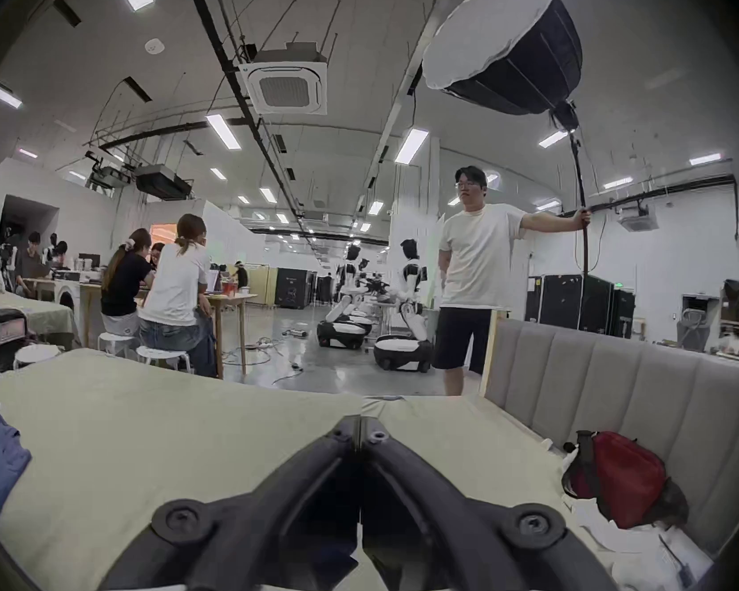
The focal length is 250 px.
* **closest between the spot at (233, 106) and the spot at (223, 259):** the spot at (233, 106)
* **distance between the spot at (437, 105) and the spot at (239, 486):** 6.00 meters
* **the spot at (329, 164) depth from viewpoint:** 6.89 meters
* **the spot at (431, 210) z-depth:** 5.80 meters
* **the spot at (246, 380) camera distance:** 1.93 meters
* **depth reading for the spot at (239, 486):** 0.35 meters
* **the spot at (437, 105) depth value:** 4.17 meters
